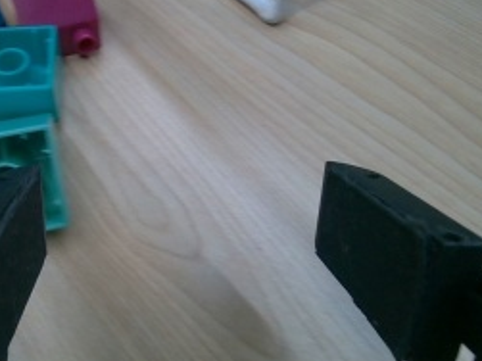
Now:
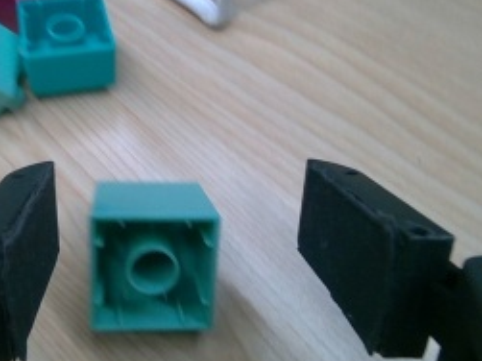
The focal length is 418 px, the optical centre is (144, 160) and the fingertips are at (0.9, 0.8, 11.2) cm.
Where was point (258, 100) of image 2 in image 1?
[310, 97]
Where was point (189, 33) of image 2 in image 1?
[245, 27]
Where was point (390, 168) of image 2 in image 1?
[442, 171]
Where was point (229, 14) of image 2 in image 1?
[286, 11]
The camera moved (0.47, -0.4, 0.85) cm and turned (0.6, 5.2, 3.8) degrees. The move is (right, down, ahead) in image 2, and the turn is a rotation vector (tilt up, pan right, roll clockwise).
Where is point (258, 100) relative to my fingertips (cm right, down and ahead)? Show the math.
Match in image 1: (310, 97)
Lens distortion: small
Corrected for the turn = (310, 97) rotated by (-0.6, -5.2, -3.8) degrees = (263, 94)
Disparity in y = 94 - 100 = -6 px, too small to triangulate
Estimated depth ~ 16.5 cm
Right of the camera = (x - centre x) * depth / focal length = (258 - 144) * 16.5 / 418 = 4.5 cm
Down from the camera = (y - centre y) * depth / focal length = (100 - 160) * 16.5 / 418 = -2.4 cm
From the fingertips = (right, down, depth) - fingertips = (4.5, -2.4, 16.5) - (0.9, 0.8, 11.2) = (3.6, -3.2, 5.3) cm
Between the fingers? no
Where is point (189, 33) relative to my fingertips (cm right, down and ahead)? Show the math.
Match in image 1: (245, 27)
Lens distortion: small
Corrected for the turn = (245, 27) rotated by (-0.6, -5.2, -3.8) degrees = (197, 29)
Disparity in x = 197 - 189 = 8 px, too small to triangulate
Estimated depth ~ 18.5 cm
Right of the camera = (x - centre x) * depth / focal length = (189 - 144) * 18.5 / 418 = 2.0 cm
Down from the camera = (y - centre y) * depth / focal length = (33 - 160) * 18.5 / 418 = -5.6 cm
From the fingertips = (right, down, depth) - fingertips = (2.0, -5.6, 18.5) - (0.9, 0.8, 11.2) = (1.1, -6.4, 7.3) cm
Between the fingers? no
